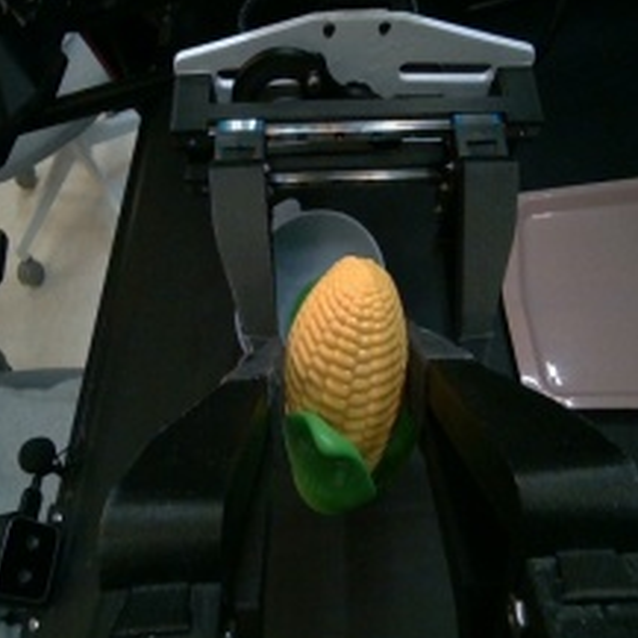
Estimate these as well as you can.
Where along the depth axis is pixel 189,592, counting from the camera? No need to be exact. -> 7 cm
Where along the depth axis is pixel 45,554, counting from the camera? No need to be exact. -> 35 cm
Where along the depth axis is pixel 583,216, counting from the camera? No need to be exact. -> 38 cm
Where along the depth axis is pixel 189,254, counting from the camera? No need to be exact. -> 48 cm
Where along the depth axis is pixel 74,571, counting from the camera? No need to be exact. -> 37 cm
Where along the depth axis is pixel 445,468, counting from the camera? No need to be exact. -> 12 cm
